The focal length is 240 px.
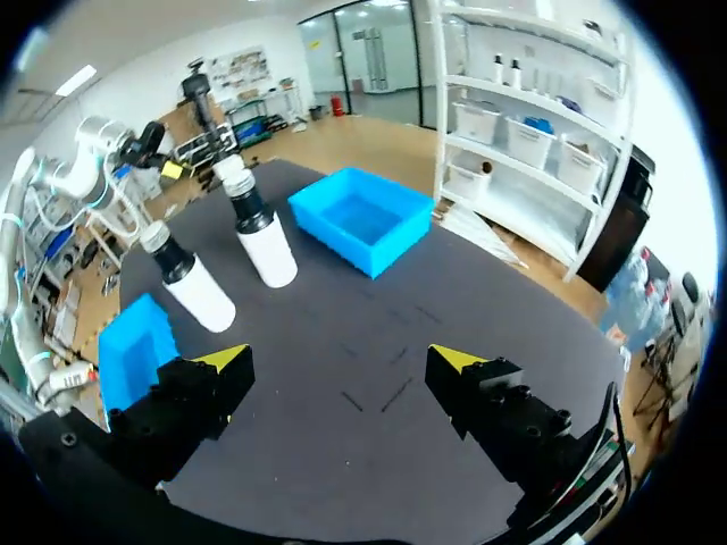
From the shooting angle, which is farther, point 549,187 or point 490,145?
point 549,187

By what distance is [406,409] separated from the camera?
251 mm

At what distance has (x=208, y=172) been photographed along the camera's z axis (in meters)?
2.428

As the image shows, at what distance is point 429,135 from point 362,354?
11.010 feet

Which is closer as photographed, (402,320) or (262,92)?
(402,320)

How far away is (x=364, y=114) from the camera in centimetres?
371.1

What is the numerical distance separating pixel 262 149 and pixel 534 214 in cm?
349.5

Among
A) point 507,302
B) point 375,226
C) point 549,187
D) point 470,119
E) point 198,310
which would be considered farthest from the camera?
point 549,187

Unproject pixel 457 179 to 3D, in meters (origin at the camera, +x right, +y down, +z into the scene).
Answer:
(0.728, -0.587, 1.452)

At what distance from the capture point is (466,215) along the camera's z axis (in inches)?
56.98

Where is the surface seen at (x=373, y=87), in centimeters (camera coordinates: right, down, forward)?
(38.0, -296.9, 319.0)

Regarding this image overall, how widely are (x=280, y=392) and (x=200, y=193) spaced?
2.957 metres

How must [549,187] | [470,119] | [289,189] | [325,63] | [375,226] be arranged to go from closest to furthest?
1. [375,226]
2. [289,189]
3. [470,119]
4. [549,187]
5. [325,63]

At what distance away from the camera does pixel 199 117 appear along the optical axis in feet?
5.708

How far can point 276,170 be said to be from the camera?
0.720 metres

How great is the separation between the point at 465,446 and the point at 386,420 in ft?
0.356

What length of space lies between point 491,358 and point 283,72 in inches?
206.62

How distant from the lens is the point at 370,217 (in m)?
0.487

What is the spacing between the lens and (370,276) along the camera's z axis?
0.381 m

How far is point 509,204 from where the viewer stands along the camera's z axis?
1412 millimetres

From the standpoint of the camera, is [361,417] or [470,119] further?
[470,119]

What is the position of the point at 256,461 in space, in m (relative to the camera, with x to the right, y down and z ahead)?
(-0.119, 0.248, 0.210)

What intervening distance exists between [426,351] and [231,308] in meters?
0.304
